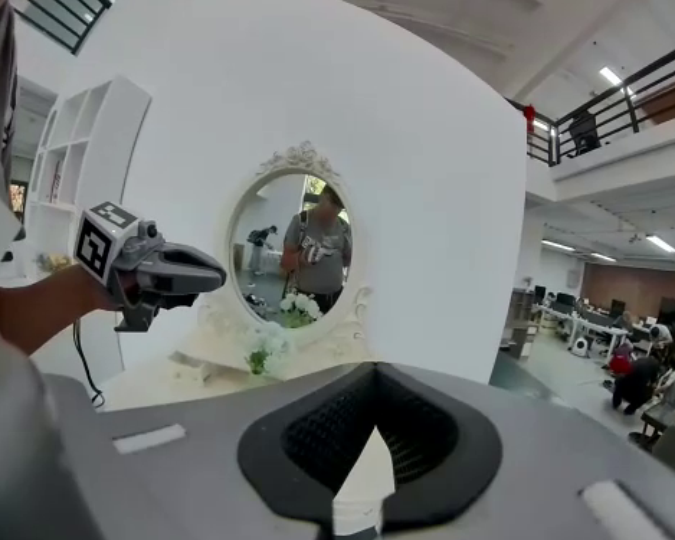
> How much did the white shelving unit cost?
I can't tell the shelving unit's price from the photo.
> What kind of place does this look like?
An open indoor office or workshop
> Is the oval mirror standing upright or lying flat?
The oval mirror is standing upright.
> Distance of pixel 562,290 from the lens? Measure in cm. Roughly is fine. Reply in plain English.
Pixel 562,290 sits about 345 cm away.
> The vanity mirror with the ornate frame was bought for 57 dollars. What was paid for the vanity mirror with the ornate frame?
It was bought for 57 dollars.
